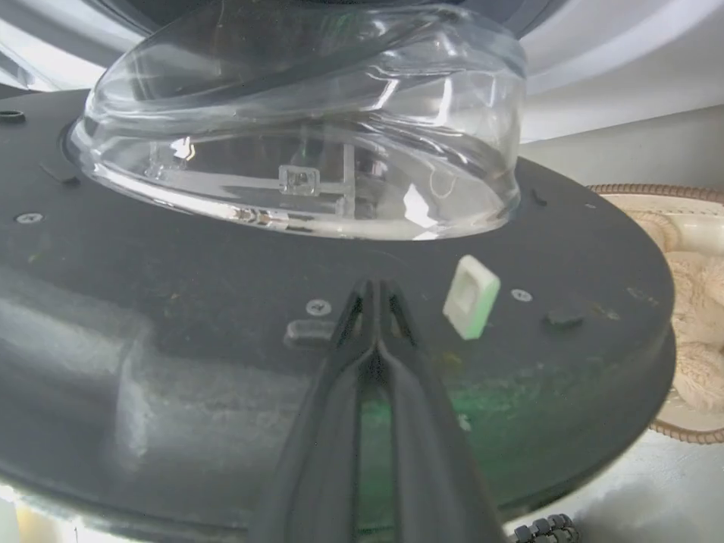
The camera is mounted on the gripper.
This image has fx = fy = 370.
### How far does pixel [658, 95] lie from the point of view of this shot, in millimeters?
Looks like 338 millimeters.

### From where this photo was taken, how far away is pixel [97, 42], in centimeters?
Close to 30.8 centimeters.

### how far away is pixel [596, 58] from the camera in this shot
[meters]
Approximately 0.297 meters.

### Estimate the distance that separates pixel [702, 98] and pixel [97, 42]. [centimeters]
54.3 centimeters

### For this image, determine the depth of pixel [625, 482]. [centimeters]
I'd estimate 54.3 centimeters.

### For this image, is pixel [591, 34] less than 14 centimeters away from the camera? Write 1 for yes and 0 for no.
0

